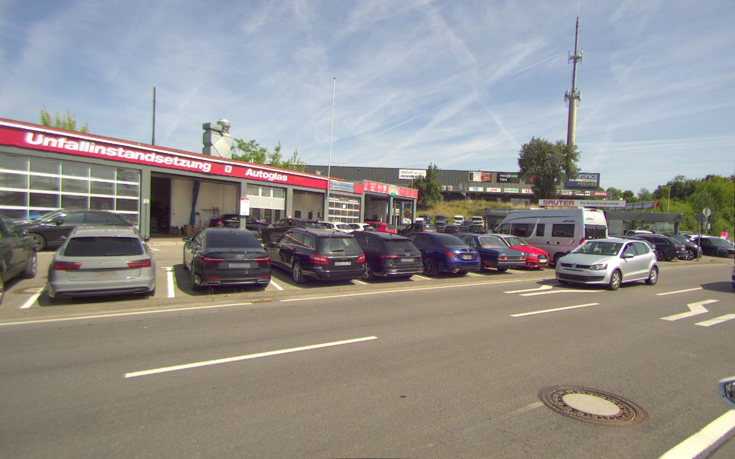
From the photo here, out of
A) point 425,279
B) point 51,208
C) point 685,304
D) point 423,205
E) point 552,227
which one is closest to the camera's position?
point 685,304

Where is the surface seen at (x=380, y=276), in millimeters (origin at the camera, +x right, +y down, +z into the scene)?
(317, 1347, 11864)

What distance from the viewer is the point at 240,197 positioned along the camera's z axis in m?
23.2

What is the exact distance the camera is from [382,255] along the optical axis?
10.9m

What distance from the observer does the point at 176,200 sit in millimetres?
26104

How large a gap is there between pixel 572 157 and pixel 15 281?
7135cm

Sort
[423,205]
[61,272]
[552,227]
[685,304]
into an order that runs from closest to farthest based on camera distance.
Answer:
[61,272] < [685,304] < [552,227] < [423,205]

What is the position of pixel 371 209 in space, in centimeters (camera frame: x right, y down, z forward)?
(9, -261, 4397)

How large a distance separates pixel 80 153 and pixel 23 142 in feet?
6.17

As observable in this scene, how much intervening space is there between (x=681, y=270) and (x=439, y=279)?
12216mm

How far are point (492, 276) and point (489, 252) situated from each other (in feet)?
5.45

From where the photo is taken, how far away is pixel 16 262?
27.2ft

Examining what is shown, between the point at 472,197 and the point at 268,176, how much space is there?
54.3 m

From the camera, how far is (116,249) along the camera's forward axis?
7.69 metres

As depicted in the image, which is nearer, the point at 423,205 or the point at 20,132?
the point at 20,132

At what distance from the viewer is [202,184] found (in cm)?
2762

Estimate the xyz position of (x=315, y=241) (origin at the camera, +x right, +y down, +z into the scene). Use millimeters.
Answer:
(-1473, 253, 10091)

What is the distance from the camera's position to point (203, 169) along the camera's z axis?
21.3 metres

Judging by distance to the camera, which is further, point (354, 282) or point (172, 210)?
point (172, 210)

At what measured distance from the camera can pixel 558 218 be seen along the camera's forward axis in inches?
677

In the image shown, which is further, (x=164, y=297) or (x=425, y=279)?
(x=425, y=279)

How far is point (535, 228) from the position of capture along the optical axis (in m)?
18.1

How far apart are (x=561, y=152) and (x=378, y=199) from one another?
3781 centimetres
